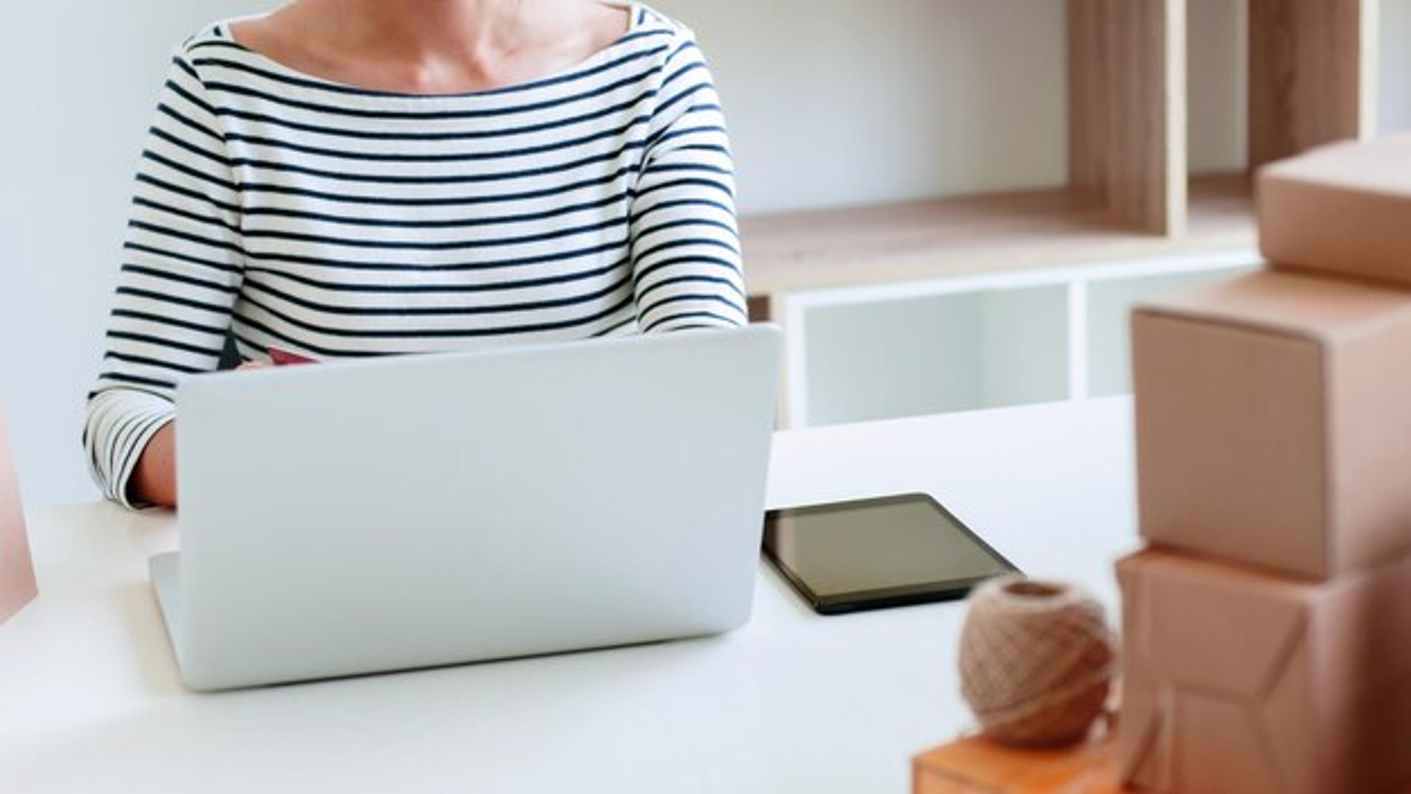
Query: The tablet located at (877, 553) is how far from the long sleeve located at (165, 280)?
Result: 0.6 m
Query: What depth would a depth sensor at the camera report for the long sleeve located at (165, 280)?
Result: 2.2 m
Query: I need the actual distance from the ball of twine located at (1035, 662) to the laptop located at (467, 506), not the on-screen one.
Result: 0.3 m
Query: Where along the depth axis is the point at (429, 483), counting from the camera?
Result: 1.7 m
Query: What is the depth value of the laptop?
Result: 1.7 m
